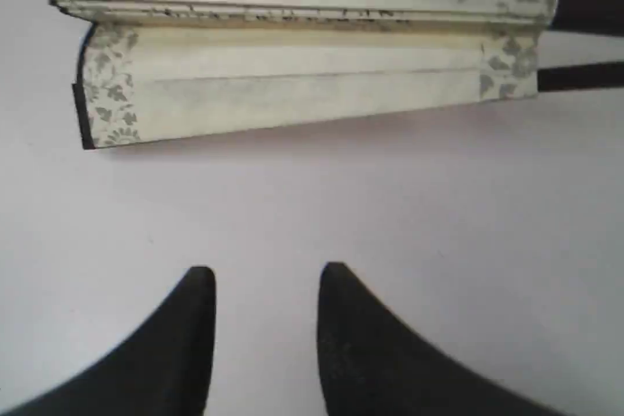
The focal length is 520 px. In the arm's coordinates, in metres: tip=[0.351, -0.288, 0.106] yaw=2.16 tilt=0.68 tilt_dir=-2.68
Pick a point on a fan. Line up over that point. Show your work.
Fan: pixel (299, 87)
Where the gripper would land: (231, 329)
Error right in the picture ≈ 0.023 m
Error up in the picture ≈ 0.090 m
Picture right, in the arm's axes = (cos(yaw), sin(yaw)) = (cos(2.16), sin(2.16)) = (-0.556, 0.831)
Picture up, in the arm's axes = (-sin(yaw), cos(yaw)) = (-0.831, -0.556)
Move = error right · picture right + error up · picture up = 0.023 · (-0.556, 0.831) + 0.090 · (-0.831, -0.556) = (-0.088, -0.031) m
Target = tip + move = (0.351, -0.288) + (-0.088, -0.031) = (0.263, -0.319) m
Length of the move = √((-0.088)² + (-0.031)²) = 0.093 m
Lined up to begin with (within 0.02 m)? 0.093 ≥ 0.02, so no
